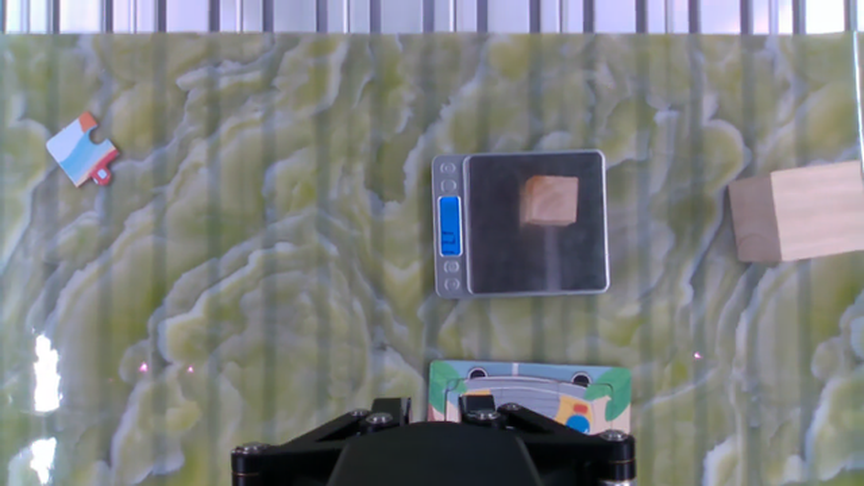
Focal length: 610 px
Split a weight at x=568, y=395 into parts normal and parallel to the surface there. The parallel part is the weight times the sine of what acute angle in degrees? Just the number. 2
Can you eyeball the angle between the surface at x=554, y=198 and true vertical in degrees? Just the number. 84
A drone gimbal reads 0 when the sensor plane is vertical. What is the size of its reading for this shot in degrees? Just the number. 88
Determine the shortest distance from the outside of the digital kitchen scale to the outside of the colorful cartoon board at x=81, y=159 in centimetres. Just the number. 23
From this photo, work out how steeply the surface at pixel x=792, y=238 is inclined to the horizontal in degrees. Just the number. 1
